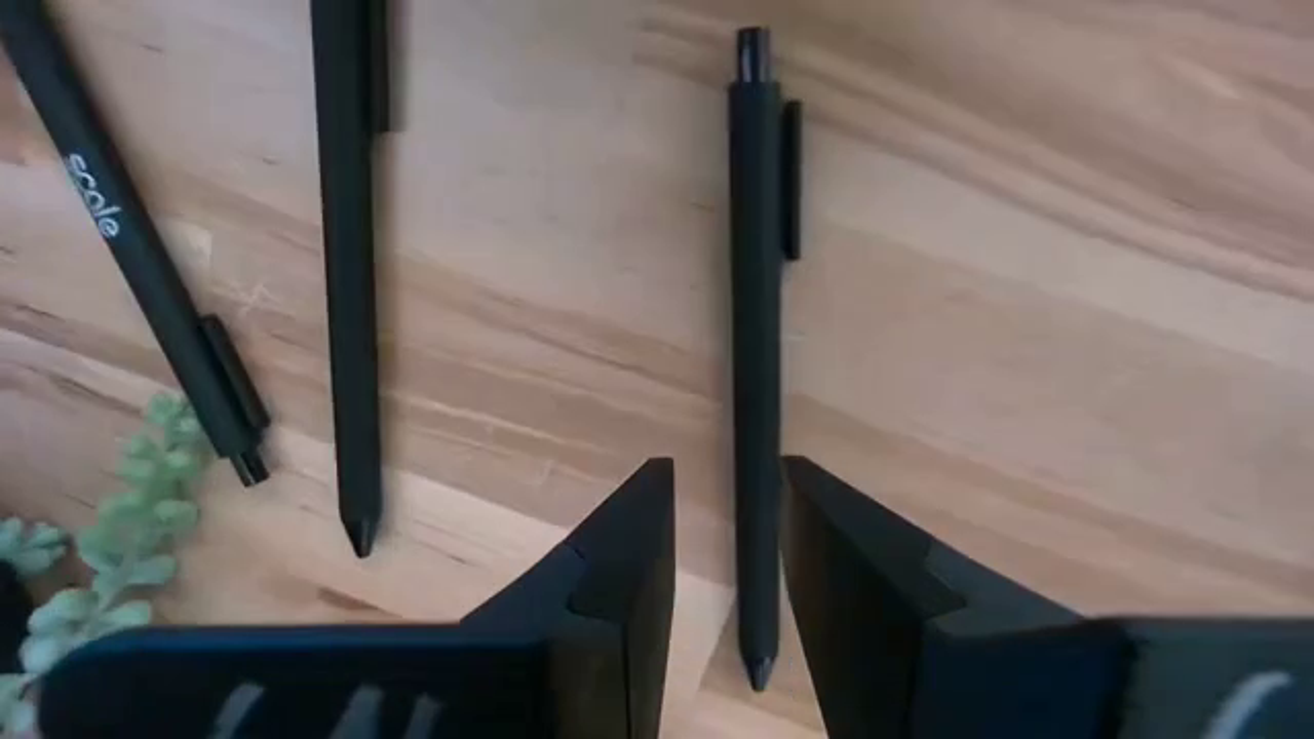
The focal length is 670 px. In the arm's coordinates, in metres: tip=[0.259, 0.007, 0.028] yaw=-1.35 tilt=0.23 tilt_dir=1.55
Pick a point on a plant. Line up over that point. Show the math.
Plant: at (148, 514)
Spot straight below the gripper: (755, 411)
Error right in the picture ≈ -0.152 m
Error up in the picture ≈ -0.035 m
Picture right, in the arm's axes = (cos(yaw), sin(yaw)) = (cos(-1.35), sin(-1.35)) = (0.219, -0.976)
Picture up, in the arm's axes = (-sin(yaw), cos(yaw)) = (0.976, 0.219)
Move = error right × picture right + error up × picture up = -0.152 × (0.219, -0.976) + (-0.035) × (0.976, 0.219) = (-0.067, 0.141) m
Goal = tip + move = (0.259, 0.007) + (-0.067, 0.141) = (0.192, 0.148) m
Length of the move = √((-0.067)² + 0.141²) = 0.156 m
Lined up before moving (within 0.02 m)? 0.156 ≥ 0.02, so no
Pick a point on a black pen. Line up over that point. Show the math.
Black pen: at (764, 122)
Spot straight below the gripper: (755, 411)
Error right in the picture ≈ -0.001 m
Error up in the picture ≈ 0.057 m
Picture right, in the arm's axes = (cos(yaw), sin(yaw)) = (cos(-1.35), sin(-1.35)) = (0.219, -0.976)
Picture up, in the arm's axes = (-sin(yaw), cos(yaw)) = (0.976, 0.219)
Move = error right × picture right + error up × picture up = -0.001 × (0.219, -0.976) + 0.057 × (0.976, 0.219) = (0.055, 0.013) m
Goal = tip + move = (0.259, 0.007) + (0.055, 0.013) = (0.314, 0.020) m
Length of the move = √(0.055² + 0.013²) = 0.057 m
Lined up before moving (within 0.02 m)? 0.057 ≥ 0.02, so no
